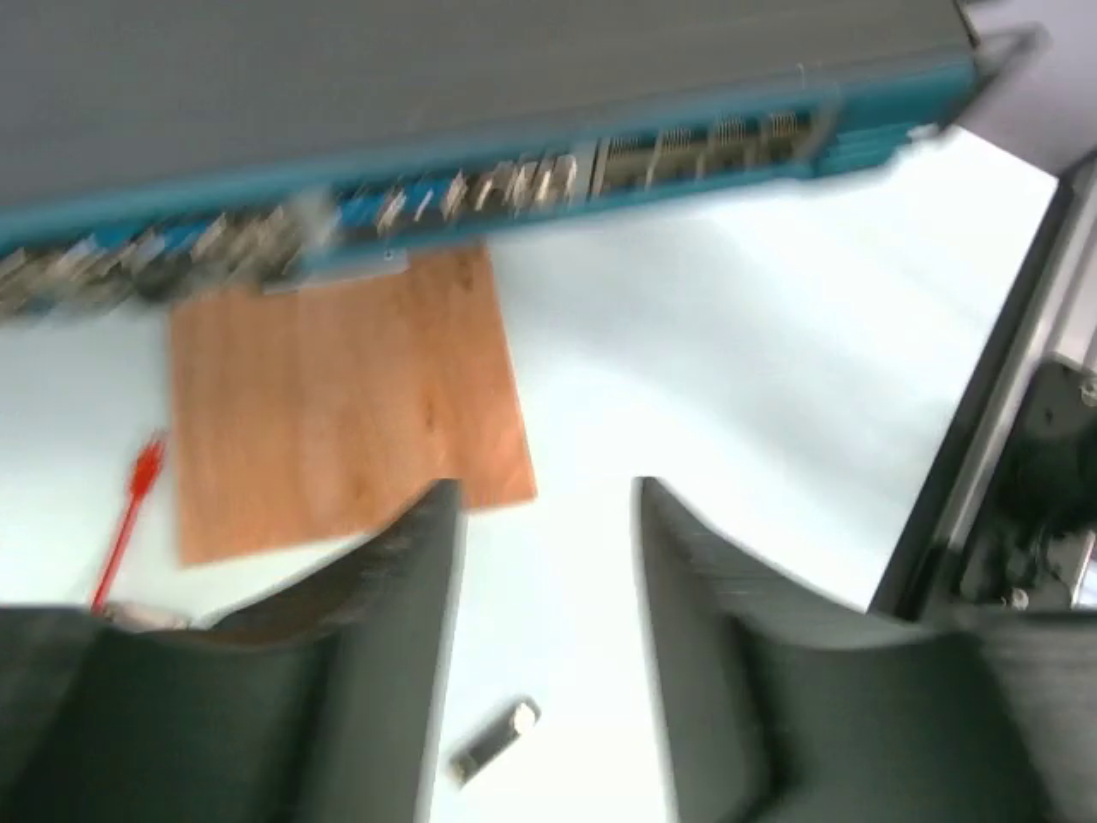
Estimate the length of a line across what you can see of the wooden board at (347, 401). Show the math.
True size ≈ 22.1 cm
Opposite edges: (173, 435), (511, 369)
Size in pixels = √((511 − 173)² + (435 − 369)²) = 344 px
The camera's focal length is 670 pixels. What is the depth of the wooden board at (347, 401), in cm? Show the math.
Depth = focal length × true size ÷ size in pixels = 670 × 22.1 ÷ 344 = 43.0 cm
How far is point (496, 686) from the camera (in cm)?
40.7
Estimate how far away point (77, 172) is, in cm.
14.0
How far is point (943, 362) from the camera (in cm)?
48.7
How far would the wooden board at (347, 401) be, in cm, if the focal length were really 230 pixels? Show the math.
Depth = focal length × true size ÷ size in pixels = 230 × 22.1 ÷ 344 = 14.8 cm
